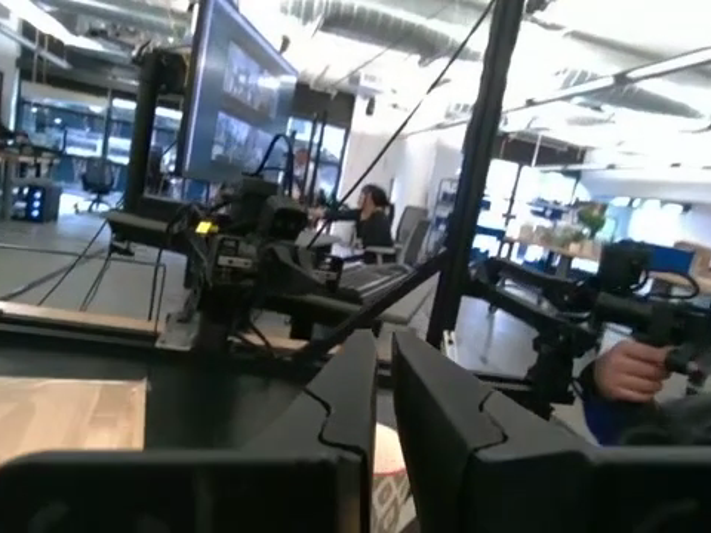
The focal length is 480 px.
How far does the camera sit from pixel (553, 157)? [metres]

It's roughly 5.608m from the lens.

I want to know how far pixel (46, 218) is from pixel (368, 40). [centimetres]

My estimate is 401.7cm.

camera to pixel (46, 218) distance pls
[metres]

The camera is 5.279m from pixel (46, 218).

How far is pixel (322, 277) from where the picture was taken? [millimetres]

635mm, roughly.

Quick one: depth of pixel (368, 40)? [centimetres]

The camera is 465.6cm from pixel (368, 40).

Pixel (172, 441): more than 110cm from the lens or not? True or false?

False.

